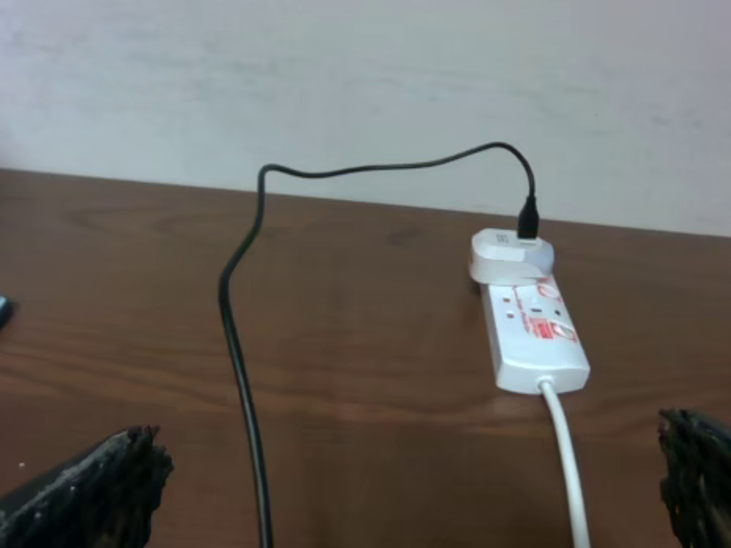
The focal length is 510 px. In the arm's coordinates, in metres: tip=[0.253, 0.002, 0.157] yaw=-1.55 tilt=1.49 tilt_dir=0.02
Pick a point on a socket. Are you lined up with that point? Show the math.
Socket: pixel (533, 322)
Where the gripper would land if lowered vertically: below the picture
Gap right in the picture ≈ 0.108 m
Gap up in the picture ≈ 0.255 m
Picture right, in the arm's axes = (cos(yaw), sin(yaw)) = (cos(-1.55), sin(-1.55)) = (0.021, -1.000)
Picture up, in the arm's axes = (-sin(yaw), cos(yaw)) = (1.000, 0.021)
Move = gap right · picture right + gap up · picture up = 0.108 · (0.021, -1.000) + 0.255 · (1.000, 0.021) = (0.257, -0.103) m
New position = tip + move = (0.253, 0.002) + (0.257, -0.103) = (0.510, -0.101) m
Length of the move = √(0.257² + (-0.103)²) = 0.277 m
Lined up (within 0.02 m)? 0.277 ≥ 0.02, so no
